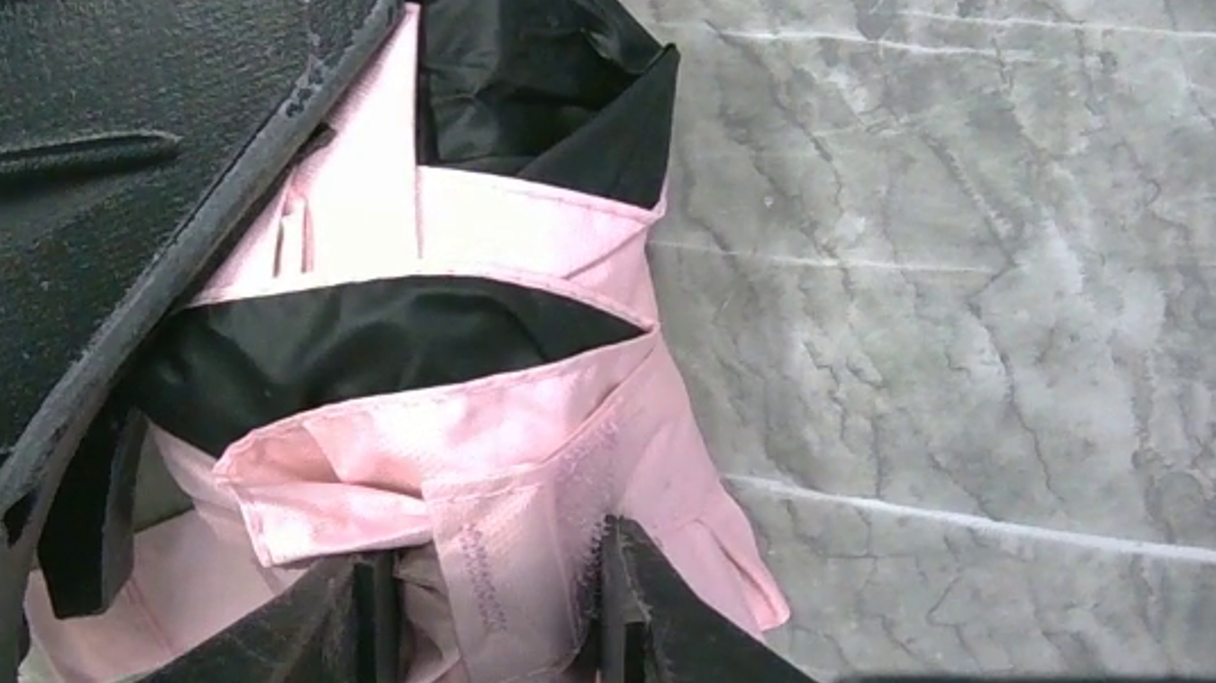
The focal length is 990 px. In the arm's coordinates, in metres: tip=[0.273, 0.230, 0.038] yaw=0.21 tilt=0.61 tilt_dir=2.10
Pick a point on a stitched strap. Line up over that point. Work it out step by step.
Stitched strap: pixel (509, 523)
Spot straight below the gripper: (508, 538)
Offset right in the image ≈ 0.006 m
Offset up in the image ≈ 0.012 m
Image right, in the arm's axes = (cos(yaw), sin(yaw)) = (cos(0.21), sin(0.21)) = (0.978, 0.208)
Image up, in the arm's axes = (-sin(yaw), cos(yaw)) = (-0.208, 0.978)
Move = offset right × image right + offset up × image up = 0.006 × (0.978, 0.208) + 0.012 × (-0.208, 0.978) = (0.003, 0.013) m
Goal = tip + move = (0.273, 0.230) + (0.003, 0.013) = (0.276, 0.243) m
Distance to move = √(0.003² + 0.013²) = 0.013 m
Lined up before the move (within 0.02 m)? 0.013 < 0.02, so yes
